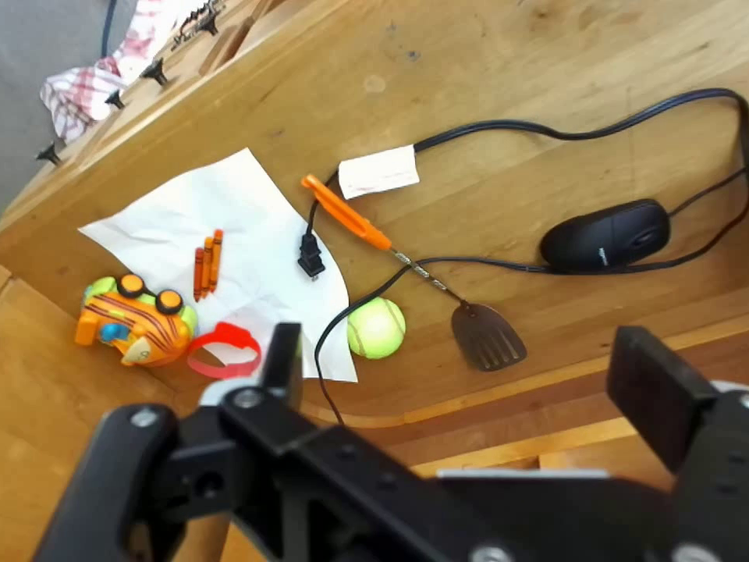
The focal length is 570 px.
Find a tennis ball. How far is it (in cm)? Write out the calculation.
Position in the image: (377, 328)
Edges: (376, 297), (376, 359)
Size in pixels = 359 - 297 = 62 px
Actual size ≈ 6.2 cm
Distance from the camera = focal length · actual size / size in pixels = 570 · 6.2 / 62 = 57.0 cm
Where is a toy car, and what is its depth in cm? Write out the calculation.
Position in the image: (138, 322)
Edges: (82, 301), (189, 344)
Size in pixels = √((189 - 82)² + (344 - 301)²) = 115 px
Actual size ≈ 11.8 cm
Distance from the camera = focal length · actual size / size in pixels = 570 · 11.8 / 115 = 58.5 cm
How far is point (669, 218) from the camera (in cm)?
49.3
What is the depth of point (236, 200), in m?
0.527
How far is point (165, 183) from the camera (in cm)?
52.8
